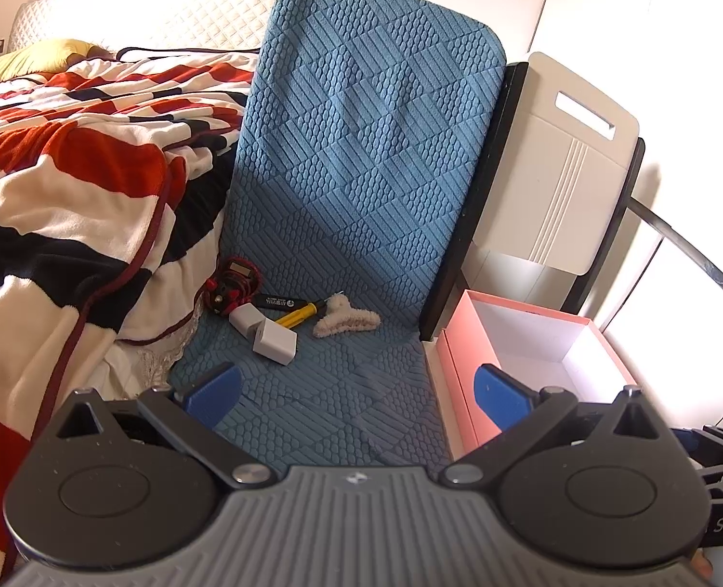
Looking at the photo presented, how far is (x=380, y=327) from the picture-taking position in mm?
609

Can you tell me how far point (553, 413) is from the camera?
0.081 metres

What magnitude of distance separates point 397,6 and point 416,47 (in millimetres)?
69

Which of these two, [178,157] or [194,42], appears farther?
[194,42]

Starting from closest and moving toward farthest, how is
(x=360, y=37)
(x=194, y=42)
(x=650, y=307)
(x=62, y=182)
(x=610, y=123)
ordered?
(x=62, y=182), (x=360, y=37), (x=610, y=123), (x=650, y=307), (x=194, y=42)

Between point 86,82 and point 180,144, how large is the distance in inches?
28.76

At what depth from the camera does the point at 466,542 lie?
4.4cm

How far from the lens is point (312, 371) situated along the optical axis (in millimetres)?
486

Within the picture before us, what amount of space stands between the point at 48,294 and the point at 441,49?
546mm

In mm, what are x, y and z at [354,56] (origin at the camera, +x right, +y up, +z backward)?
(-9, 327, -420)

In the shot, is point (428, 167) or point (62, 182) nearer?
point (62, 182)

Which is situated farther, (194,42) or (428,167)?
(194,42)

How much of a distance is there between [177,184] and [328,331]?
1.005ft

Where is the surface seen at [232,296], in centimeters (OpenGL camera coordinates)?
(-18.3, -0.5, -48.9)

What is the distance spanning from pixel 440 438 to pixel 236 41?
141.1 cm

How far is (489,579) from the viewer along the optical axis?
0.119ft

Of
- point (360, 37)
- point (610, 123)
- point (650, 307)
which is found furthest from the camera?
point (650, 307)

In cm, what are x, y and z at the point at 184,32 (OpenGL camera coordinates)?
(-69.0, 101.5, -100.1)

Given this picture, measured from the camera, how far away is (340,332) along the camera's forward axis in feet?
1.868

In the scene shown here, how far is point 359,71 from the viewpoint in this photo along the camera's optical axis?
1.420ft

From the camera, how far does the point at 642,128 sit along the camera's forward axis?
0.611 m

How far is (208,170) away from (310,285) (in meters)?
0.251

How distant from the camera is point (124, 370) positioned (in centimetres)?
27.9
